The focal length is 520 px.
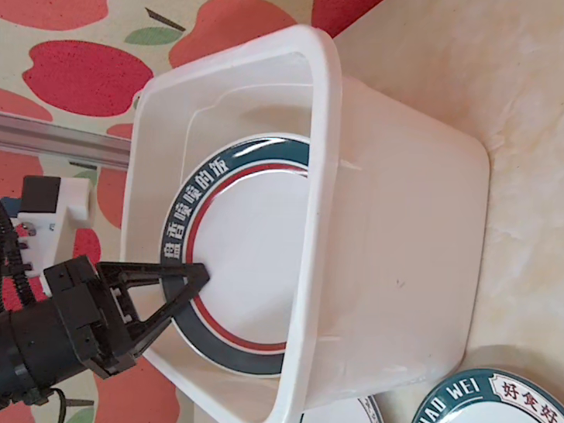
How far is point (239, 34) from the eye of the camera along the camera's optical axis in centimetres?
61.4

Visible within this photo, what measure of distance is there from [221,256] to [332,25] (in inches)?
11.45

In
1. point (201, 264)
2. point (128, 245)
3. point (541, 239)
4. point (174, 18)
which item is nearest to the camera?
point (541, 239)

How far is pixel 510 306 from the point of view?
35.5 cm

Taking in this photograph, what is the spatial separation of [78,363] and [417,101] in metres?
0.34

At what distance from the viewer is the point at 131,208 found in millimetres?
546

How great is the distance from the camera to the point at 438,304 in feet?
1.16

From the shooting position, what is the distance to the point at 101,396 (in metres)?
0.81

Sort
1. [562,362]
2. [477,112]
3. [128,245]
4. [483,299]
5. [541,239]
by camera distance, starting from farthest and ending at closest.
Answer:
[128,245] > [477,112] > [483,299] > [541,239] > [562,362]

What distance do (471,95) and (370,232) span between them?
0.18 m

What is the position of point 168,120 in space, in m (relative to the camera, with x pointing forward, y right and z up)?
(0.548, -0.105, 0.081)

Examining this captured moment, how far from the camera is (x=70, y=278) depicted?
0.38 m

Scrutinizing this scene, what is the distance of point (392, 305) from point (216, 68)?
8.12 inches

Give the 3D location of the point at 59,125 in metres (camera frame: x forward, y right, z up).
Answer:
(0.844, -0.316, 0.112)

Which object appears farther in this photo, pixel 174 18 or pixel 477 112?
pixel 174 18

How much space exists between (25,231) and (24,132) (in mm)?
459

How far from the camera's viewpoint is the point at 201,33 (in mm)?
619

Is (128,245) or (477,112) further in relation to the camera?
(128,245)

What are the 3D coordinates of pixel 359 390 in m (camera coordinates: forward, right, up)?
(0.326, 0.052, -0.110)

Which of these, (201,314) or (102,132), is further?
(102,132)

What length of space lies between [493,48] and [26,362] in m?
0.40

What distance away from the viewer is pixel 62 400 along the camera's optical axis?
0.77m

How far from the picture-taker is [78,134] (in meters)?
0.85
